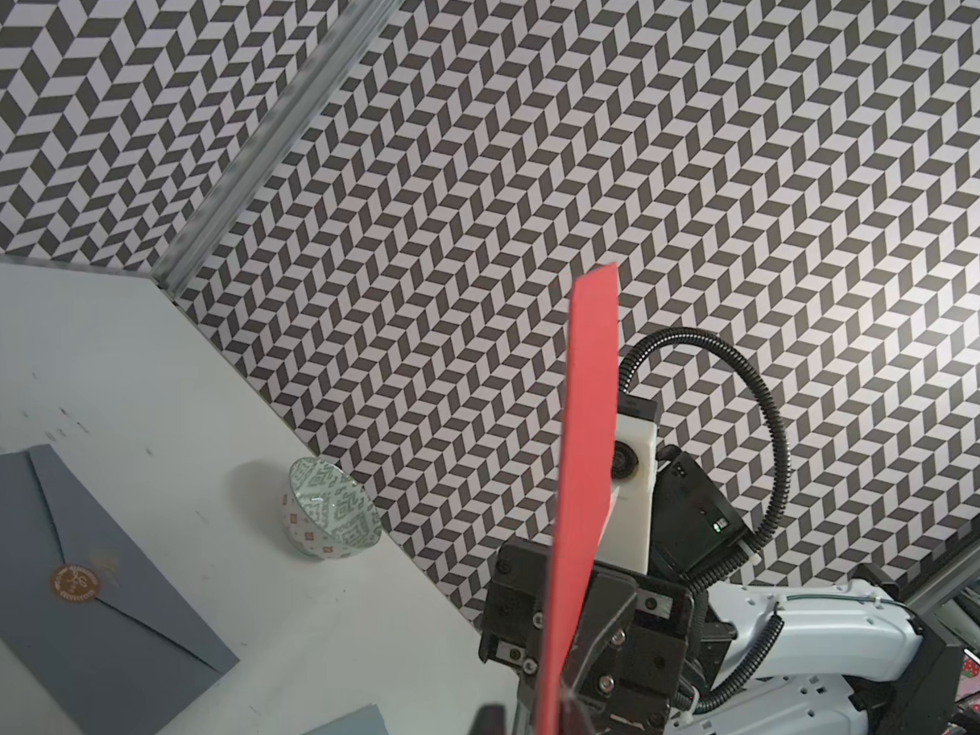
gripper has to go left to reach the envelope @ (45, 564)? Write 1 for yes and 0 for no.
1
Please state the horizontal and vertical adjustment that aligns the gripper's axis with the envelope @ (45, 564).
It's 31.6 cm to the left and 17.2 cm down.
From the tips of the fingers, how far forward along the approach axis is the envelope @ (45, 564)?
22.5 cm ahead.
